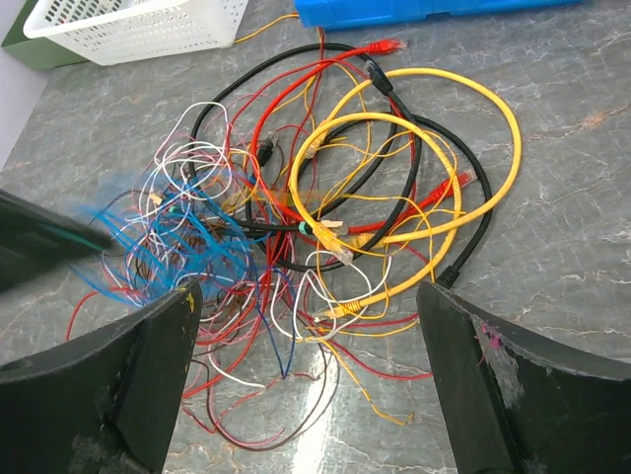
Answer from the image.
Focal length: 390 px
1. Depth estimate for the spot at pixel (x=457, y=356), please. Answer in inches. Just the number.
4.3
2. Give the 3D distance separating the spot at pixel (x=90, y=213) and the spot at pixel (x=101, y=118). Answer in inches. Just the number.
6.8
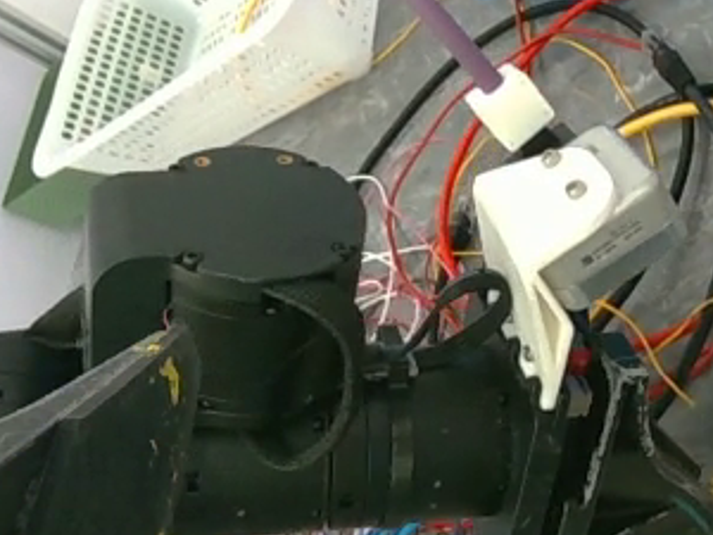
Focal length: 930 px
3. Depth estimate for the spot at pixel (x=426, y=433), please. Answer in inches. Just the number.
11.0
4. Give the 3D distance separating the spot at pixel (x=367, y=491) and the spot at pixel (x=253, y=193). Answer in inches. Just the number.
3.8
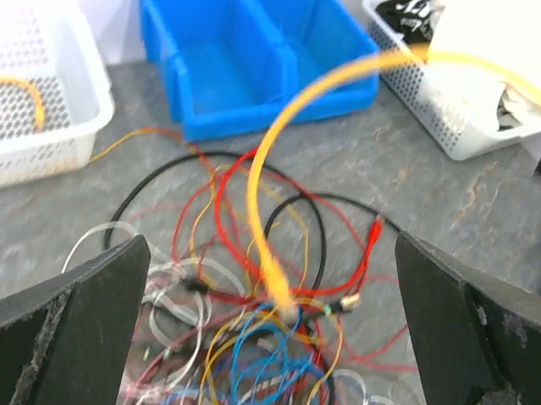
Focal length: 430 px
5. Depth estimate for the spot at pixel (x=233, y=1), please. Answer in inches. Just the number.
25.9
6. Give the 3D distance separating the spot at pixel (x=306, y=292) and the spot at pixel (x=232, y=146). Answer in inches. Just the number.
9.5
